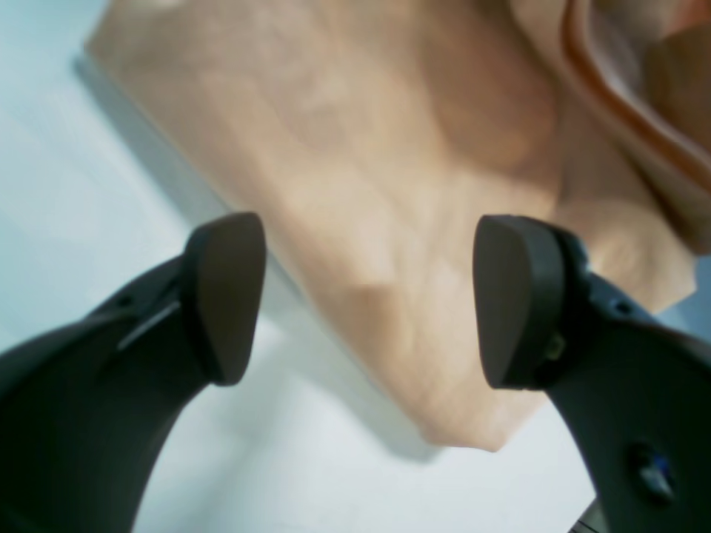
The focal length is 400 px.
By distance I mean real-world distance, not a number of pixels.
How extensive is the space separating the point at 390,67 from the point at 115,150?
0.109 metres

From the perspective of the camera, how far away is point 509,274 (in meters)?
0.080

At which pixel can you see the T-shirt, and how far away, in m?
(352,147), 0.145 m

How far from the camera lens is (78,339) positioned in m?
0.061

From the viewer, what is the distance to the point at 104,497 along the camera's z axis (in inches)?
2.55

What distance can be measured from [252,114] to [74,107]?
7.3 cm

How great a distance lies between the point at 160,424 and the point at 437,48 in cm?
15.7

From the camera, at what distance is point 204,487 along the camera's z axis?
0.157 m

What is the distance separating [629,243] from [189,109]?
0.550ft

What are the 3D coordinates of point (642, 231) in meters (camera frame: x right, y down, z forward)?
(0.112, -0.014, 0.150)

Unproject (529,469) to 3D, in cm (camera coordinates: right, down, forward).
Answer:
(7.8, 9.2, 17.6)

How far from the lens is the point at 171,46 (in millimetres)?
135

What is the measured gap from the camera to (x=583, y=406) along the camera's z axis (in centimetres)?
7.4

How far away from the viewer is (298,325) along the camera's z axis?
16.3 cm

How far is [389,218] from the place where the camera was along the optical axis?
0.472ft
